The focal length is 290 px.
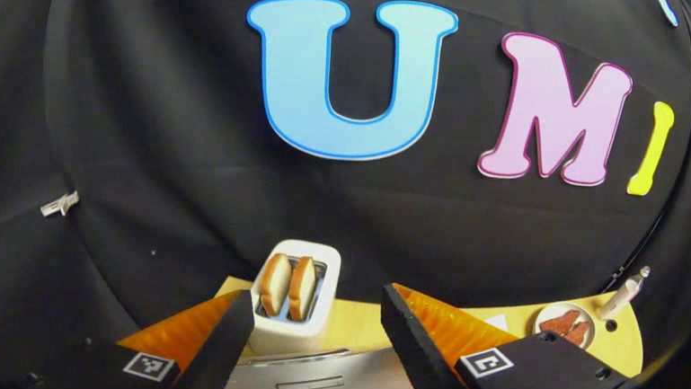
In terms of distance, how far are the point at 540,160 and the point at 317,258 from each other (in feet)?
1.54

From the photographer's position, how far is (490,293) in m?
0.64

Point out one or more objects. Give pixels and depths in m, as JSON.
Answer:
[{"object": "white toaster", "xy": [294, 337], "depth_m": 0.355}]

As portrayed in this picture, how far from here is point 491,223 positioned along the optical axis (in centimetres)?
53.8

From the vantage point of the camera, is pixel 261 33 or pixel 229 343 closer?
pixel 229 343

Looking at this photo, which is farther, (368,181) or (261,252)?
(261,252)

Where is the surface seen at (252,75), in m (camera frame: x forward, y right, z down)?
(0.426, -0.154, -0.226)

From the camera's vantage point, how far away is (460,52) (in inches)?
15.11

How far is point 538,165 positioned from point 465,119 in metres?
0.20

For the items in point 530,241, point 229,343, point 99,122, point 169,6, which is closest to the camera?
point 229,343

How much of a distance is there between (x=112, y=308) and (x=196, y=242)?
43.2 cm

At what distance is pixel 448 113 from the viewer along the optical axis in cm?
44.0

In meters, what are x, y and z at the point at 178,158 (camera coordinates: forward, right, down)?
(0.481, -0.320, -0.074)

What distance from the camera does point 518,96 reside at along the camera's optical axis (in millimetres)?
407

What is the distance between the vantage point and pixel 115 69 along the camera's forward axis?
1.211ft

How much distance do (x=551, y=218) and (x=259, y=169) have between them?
0.64m

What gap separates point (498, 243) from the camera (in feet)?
1.84

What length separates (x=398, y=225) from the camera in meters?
0.55
